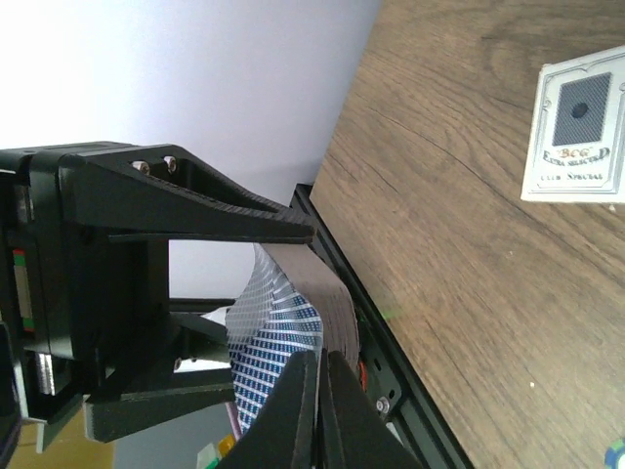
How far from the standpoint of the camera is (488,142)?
31.4 centimetres

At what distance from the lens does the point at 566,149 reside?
0.24 m

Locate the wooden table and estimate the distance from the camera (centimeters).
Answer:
[459,254], 33.3 centimeters

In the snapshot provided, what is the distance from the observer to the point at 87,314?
13.2cm

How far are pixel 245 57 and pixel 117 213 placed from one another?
1.542 ft

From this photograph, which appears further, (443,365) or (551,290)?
(443,365)

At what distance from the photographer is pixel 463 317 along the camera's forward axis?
0.32 meters

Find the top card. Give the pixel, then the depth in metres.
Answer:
[278, 328], 0.117 metres

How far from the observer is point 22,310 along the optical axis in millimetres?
126

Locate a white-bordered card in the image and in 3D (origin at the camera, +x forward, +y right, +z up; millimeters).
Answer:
(578, 127), at (232, 165, 66)

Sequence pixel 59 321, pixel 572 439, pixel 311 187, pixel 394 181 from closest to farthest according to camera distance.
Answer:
pixel 59 321 → pixel 572 439 → pixel 394 181 → pixel 311 187

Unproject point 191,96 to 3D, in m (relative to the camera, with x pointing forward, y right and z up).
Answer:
(0.529, -0.166, 0.193)

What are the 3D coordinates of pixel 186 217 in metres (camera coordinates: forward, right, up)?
(0.121, -0.039, 0.005)

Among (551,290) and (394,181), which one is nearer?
(551,290)

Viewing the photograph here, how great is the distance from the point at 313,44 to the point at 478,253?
38.6 centimetres

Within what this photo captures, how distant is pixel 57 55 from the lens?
17.84 inches

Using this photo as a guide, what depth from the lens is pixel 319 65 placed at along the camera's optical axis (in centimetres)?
55.8

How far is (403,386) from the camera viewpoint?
37.4 cm

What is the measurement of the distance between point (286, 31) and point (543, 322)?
46.7cm

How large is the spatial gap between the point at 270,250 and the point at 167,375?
0.07 metres
